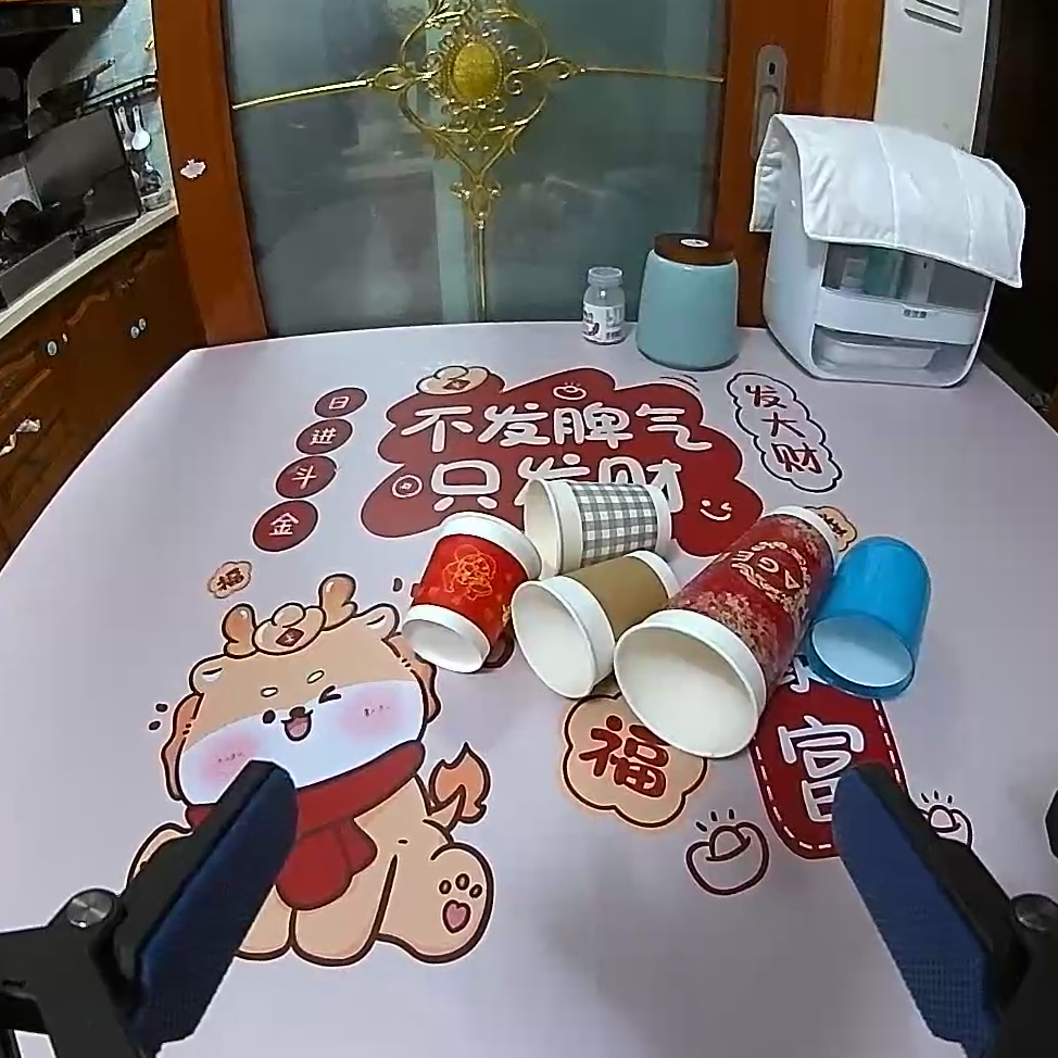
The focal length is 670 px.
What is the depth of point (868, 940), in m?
0.281
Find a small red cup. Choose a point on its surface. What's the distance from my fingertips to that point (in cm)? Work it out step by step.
Where the fingertips would meet: at (558, 758), depth ~ 13.1 cm
Small red cup: at (475, 569), depth ~ 39.2 cm
Ahead = object depth - fingertip depth = 39.2 - 13.1 = 26.1 cm
Right of the fingertips ~ -4.9 cm
Down from the fingertips ~ -4.3 cm
Total distance = sqrt(ahead**2 + right**2 + down**2) = sqrt(26.1**2 + (-4.9)**2 + (-4.3)**2) = 26.9 cm
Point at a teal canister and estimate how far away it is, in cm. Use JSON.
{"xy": [685, 315], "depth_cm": 66.5}
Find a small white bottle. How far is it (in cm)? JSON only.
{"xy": [602, 305], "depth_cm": 72.4}
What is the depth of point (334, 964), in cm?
27.6
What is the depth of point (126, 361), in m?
1.597
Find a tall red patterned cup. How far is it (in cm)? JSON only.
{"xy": [698, 668], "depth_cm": 34.3}
